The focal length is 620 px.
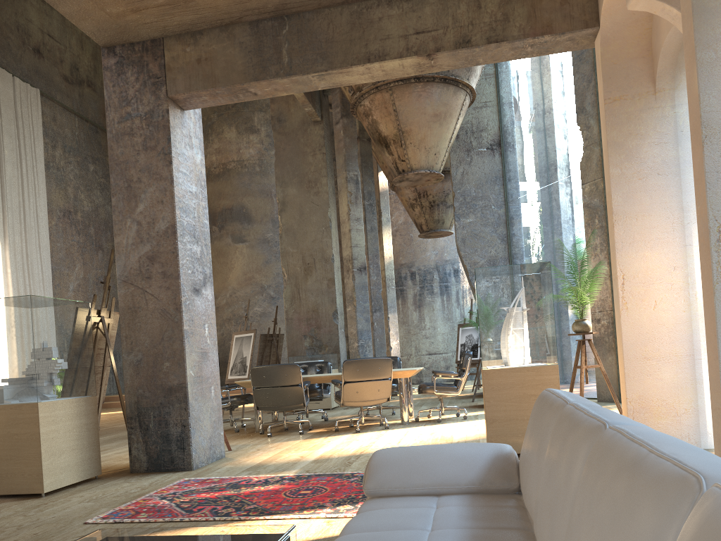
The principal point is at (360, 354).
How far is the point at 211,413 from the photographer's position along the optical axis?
19.4ft

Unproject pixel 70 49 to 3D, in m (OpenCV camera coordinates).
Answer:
(-8.59, -9.01, 18.31)

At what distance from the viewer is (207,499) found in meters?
4.15

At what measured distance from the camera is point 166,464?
5.50 m

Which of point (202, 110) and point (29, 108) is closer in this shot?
point (29, 108)

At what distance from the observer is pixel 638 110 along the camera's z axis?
4827 millimetres

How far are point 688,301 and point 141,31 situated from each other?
5.07m

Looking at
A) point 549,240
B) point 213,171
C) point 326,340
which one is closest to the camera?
point 326,340

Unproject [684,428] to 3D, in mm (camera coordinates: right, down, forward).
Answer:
(2504, 575, 4779)

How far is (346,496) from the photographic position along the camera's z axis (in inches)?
155

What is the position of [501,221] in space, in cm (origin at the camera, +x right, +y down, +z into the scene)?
(257, -241, 1126)

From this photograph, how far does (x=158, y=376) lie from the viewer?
5.52m

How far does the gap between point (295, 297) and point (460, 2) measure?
7954mm

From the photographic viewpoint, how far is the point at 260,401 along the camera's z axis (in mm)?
7620

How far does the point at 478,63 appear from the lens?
17.3 feet

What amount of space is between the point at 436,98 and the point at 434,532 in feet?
28.1

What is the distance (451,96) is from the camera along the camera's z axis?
30.3 ft

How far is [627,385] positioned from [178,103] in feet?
15.1

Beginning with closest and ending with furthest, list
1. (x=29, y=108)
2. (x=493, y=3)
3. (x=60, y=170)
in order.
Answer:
(x=493, y=3) → (x=29, y=108) → (x=60, y=170)

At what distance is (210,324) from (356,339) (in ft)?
18.0

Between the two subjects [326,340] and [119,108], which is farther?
[326,340]

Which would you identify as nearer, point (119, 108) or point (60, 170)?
point (119, 108)

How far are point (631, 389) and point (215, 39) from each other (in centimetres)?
457
